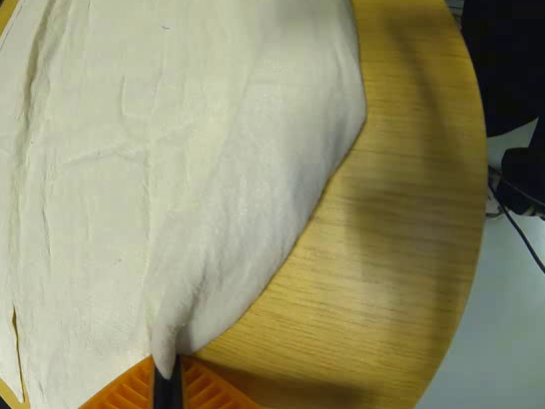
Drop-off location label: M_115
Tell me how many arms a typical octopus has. A typical octopus has eight arms.
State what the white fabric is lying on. A wooden table
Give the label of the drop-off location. The drop-off location is labelled M_115.
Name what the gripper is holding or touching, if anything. A white cloth
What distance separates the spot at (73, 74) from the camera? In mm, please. 181
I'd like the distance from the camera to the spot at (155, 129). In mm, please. 150
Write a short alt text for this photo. An orange gripper at the edge of a piece of white fabric spread over a rounded wooden table.
